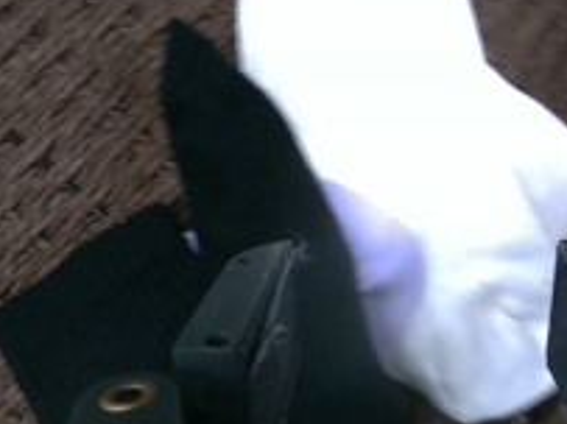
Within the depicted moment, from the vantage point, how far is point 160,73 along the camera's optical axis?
0.215 m

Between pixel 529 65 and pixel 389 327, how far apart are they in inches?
4.08

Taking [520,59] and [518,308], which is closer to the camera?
[518,308]

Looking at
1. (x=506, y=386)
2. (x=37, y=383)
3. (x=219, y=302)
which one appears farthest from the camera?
(x=37, y=383)

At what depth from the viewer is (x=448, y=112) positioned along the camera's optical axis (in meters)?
0.196

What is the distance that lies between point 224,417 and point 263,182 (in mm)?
127

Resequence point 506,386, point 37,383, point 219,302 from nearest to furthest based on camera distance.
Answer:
point 219,302
point 506,386
point 37,383

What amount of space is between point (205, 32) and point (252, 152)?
1.91 inches

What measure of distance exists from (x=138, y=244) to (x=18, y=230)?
4.6 cm

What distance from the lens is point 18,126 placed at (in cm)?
21.8

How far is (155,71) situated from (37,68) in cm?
3.9

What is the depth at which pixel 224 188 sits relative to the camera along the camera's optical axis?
196 mm

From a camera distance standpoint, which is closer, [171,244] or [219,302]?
[219,302]

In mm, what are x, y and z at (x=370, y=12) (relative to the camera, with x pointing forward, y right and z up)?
(202, 29, 66)

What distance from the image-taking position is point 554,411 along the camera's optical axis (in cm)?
17.4

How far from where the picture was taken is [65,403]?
19.4cm

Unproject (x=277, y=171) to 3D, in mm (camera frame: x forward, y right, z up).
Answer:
(193, -1, 12)

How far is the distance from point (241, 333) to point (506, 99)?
0.155m

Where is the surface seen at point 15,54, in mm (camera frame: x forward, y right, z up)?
(219, -89, 52)

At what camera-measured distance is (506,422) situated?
0.624 feet

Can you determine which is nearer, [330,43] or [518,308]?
[518,308]

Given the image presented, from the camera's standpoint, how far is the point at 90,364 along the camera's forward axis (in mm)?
194

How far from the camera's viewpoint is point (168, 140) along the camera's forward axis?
8.32 inches
